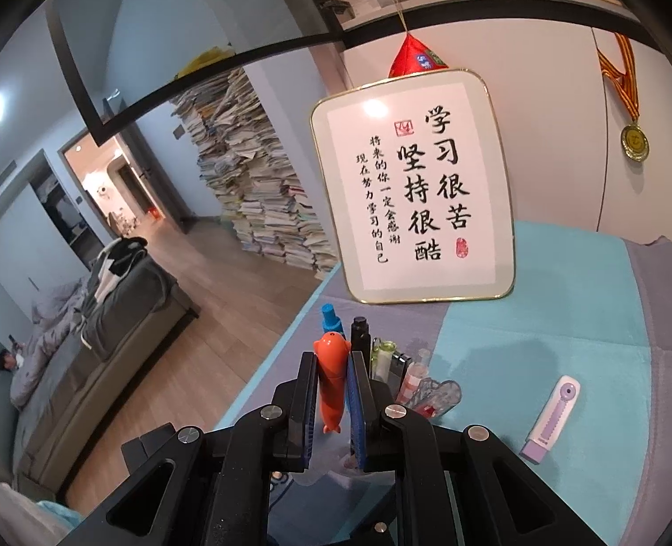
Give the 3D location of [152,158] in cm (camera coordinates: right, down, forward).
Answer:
(-219.1, -142.3, 251.4)

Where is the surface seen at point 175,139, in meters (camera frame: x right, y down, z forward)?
(-1.423, -1.227, 1.918)

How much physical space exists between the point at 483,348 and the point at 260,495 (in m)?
0.24

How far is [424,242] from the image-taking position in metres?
0.27

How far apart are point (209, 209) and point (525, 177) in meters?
2.71

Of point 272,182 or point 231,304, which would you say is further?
point 231,304

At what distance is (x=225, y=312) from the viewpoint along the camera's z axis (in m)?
1.34

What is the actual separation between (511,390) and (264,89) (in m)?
0.77

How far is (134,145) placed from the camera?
7.665ft

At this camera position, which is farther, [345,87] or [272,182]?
[272,182]

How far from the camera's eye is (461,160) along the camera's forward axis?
0.744 ft

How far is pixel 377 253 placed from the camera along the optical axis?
0.29 metres

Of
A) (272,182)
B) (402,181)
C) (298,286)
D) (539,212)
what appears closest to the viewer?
(402,181)

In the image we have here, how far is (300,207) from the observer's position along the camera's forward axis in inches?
41.07

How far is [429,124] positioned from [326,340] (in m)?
0.23

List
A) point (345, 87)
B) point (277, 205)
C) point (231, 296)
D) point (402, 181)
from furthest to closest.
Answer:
point (231, 296)
point (277, 205)
point (345, 87)
point (402, 181)

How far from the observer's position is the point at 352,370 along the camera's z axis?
9.9 cm

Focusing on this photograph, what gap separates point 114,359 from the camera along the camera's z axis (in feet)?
3.33

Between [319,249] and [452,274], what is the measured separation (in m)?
0.89

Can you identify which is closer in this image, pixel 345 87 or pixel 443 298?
pixel 443 298

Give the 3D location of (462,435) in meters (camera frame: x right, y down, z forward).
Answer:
(0.036, 0.045, 0.060)

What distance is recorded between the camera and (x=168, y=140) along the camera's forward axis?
2.04m

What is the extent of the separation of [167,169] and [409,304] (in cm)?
324.8
